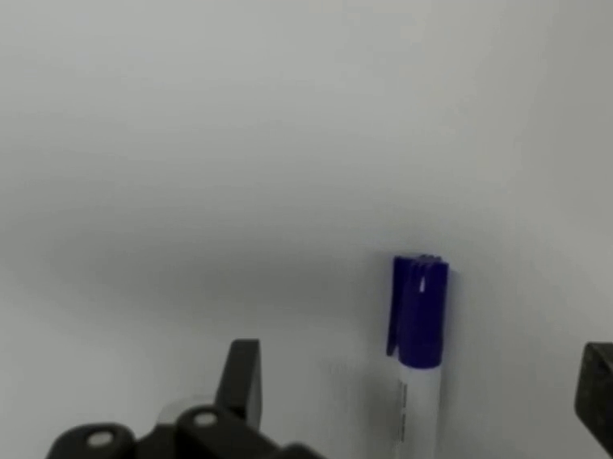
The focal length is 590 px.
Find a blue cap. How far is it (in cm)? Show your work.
Position in the image: (414, 327)
Endpoints: (413, 367), (421, 256)
Size in pixels = √((421 − 413)² + (367 − 256)²) = 111 px
Actual size ≈ 3.9 cm
Distance from the camera = focal length × actual size ÷ size in pixels = 590 × 3.9 ÷ 111 = 20.7 cm
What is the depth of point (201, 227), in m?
0.209
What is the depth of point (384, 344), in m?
0.216
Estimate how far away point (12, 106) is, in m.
0.202
